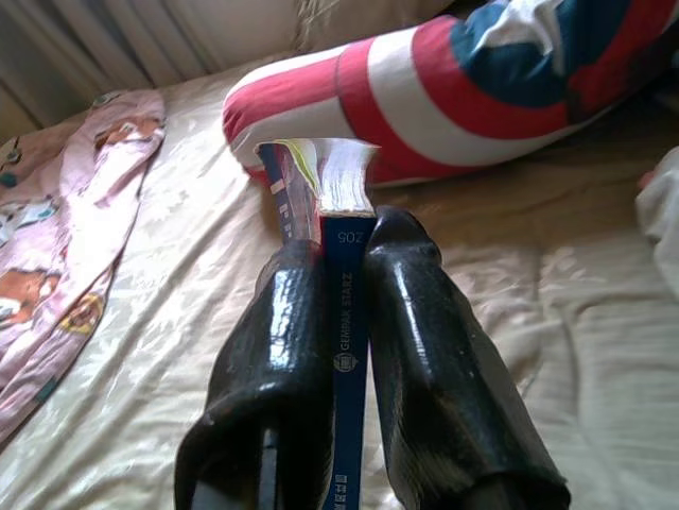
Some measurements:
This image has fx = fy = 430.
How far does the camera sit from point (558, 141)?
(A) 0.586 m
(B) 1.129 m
A
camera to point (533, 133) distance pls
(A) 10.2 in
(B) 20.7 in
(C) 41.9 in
B
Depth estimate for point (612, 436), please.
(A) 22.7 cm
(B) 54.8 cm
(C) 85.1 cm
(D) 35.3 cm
D
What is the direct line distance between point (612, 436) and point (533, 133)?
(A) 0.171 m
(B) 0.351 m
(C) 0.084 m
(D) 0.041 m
B
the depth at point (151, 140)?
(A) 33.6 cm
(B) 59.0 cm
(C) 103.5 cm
C
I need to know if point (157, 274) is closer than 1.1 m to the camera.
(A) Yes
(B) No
A
